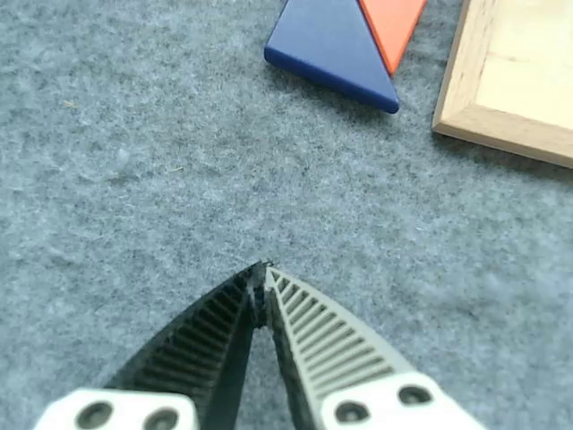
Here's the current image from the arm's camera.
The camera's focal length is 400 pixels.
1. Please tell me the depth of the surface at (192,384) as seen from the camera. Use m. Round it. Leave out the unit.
0.08
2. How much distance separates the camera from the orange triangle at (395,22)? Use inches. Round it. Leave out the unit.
5
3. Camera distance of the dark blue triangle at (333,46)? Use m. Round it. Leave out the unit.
0.13
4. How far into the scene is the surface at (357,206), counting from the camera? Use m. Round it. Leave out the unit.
0.13
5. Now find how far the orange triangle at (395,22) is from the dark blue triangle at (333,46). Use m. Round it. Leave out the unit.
0.02
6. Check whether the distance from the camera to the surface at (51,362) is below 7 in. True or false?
True.
